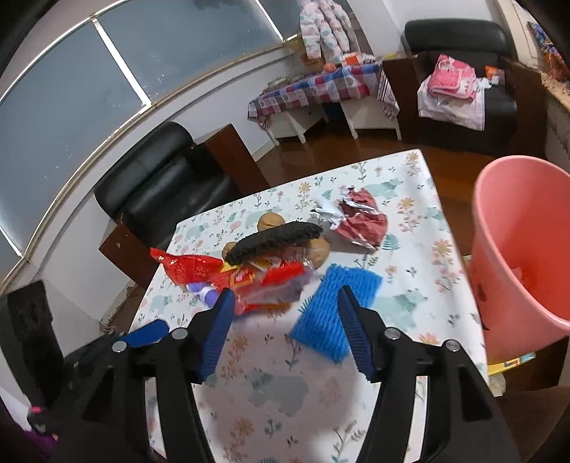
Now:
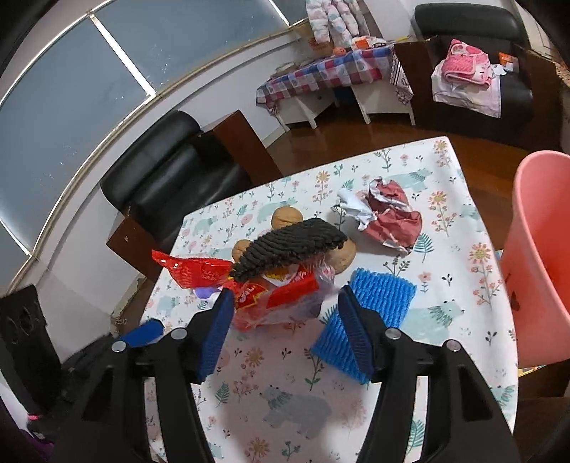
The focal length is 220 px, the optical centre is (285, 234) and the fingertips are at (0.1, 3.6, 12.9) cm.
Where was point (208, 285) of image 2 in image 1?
[200, 280]
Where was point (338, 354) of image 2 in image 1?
[314, 337]
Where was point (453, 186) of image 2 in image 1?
[420, 192]
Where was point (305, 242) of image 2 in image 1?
[287, 239]
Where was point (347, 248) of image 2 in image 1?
[322, 245]
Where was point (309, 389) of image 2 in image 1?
[289, 370]
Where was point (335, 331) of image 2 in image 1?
[310, 316]
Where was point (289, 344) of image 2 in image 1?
[271, 331]
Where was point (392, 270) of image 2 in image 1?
[362, 265]
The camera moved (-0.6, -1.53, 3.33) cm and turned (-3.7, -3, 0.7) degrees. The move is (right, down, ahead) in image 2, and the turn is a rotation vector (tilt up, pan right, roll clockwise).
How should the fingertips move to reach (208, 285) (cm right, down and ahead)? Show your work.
Same point in image 1: (200, 280)
Lens distortion: small
Without the rotation = (200, 280) rotated by (3.7, 3, -0.7) degrees = (214, 266)
Parallax in y = 266 - 285 = -19 px
Pixels from centre = 266 - 234 = 32 px
Depth = (focal length * move down - pixels from centre * move ahead) / parallax = (220 * (-1.53) - 32 * 3.33) / (-19) = (-336.6 - 106.56) / (-19) = -443.16 / (-19) = 23.3 cm
Right of the camera: about -8.8 cm
Down from the camera: about 5.7 cm
From the fingertips = (right, down, depth) - fingertips = (-8.8, 5.7, 23.3) - (0.1, 3.6, 12.9) = (-8.9, 2.1, 10.4) cm
If I closed now, would that point be between the fingertips? no
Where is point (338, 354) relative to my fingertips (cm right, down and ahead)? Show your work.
Same point in image 1: (314, 337)
Lens distortion: too large to triangulate
Estimated depth: about 15.1 cm
Right of the camera: about 4.1 cm
Down from the camera: about 9.4 cm
From the fingertips = (right, down, depth) - fingertips = (4.1, 9.4, 15.1) - (0.1, 3.6, 12.9) = (4.0, 5.8, 2.2) cm
If I closed now, would that point be between the fingertips? no
